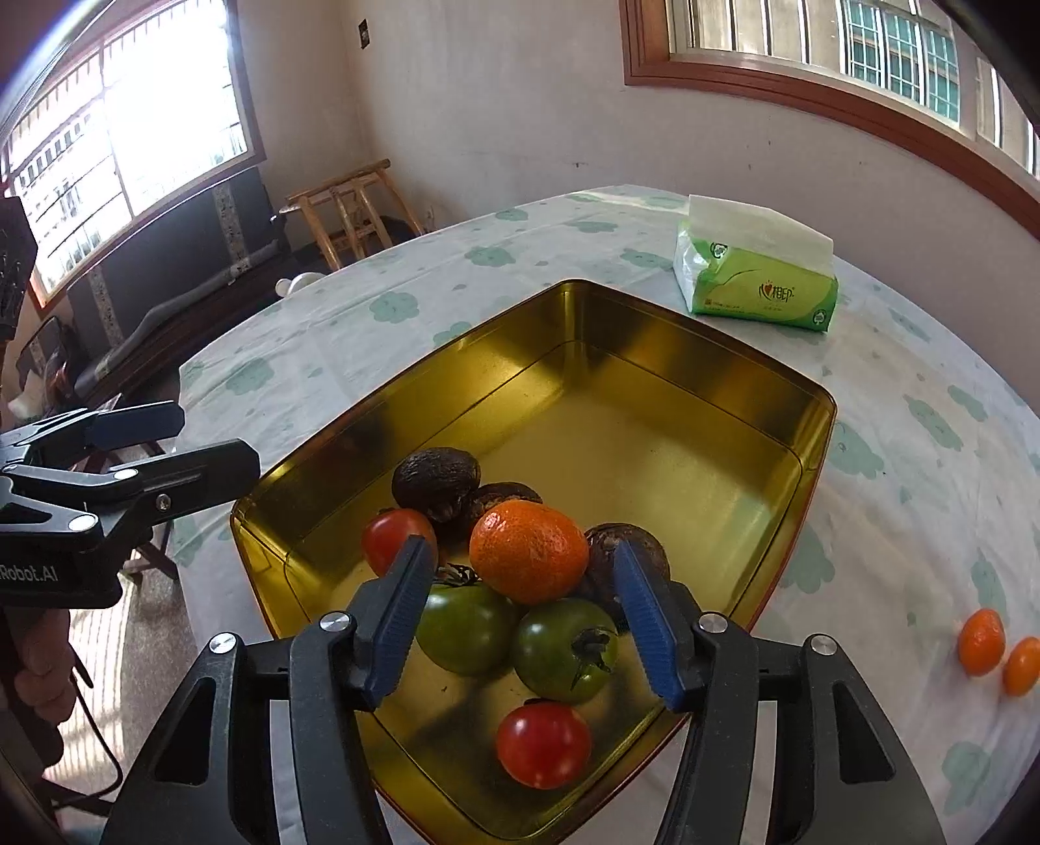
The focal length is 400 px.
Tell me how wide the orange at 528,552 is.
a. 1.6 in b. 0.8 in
a
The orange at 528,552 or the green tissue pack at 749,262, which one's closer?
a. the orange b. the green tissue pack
a
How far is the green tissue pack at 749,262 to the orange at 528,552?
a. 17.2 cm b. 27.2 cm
b
